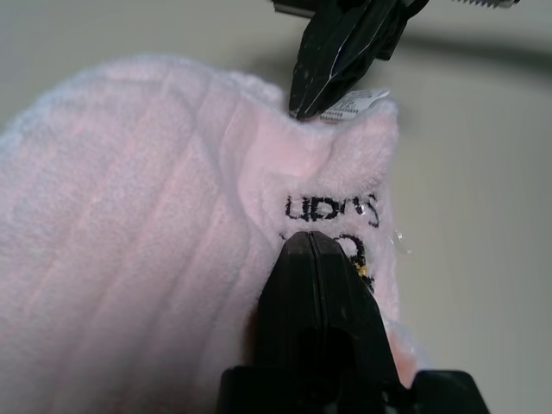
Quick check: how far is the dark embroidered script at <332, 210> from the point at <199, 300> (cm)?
about 8.1 centimeters
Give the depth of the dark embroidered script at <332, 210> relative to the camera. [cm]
about 18.0 centimeters
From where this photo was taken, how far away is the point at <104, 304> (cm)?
about 14.0 centimeters
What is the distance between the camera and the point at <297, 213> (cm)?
about 17.7 centimeters
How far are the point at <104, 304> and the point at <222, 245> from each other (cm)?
about 5.4 centimeters
